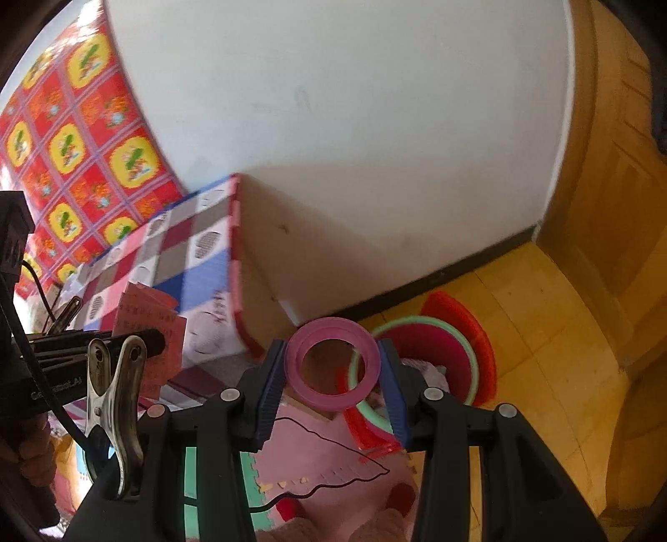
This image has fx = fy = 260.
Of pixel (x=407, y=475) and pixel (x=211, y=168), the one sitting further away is pixel (x=407, y=475).
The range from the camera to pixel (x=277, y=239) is 676 mm.
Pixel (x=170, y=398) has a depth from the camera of 291 mm.
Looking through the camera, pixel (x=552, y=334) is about 824 mm away.
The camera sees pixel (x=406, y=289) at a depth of 1043 mm.
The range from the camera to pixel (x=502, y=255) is 1130 mm.
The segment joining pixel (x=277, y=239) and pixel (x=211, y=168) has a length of 267 mm.
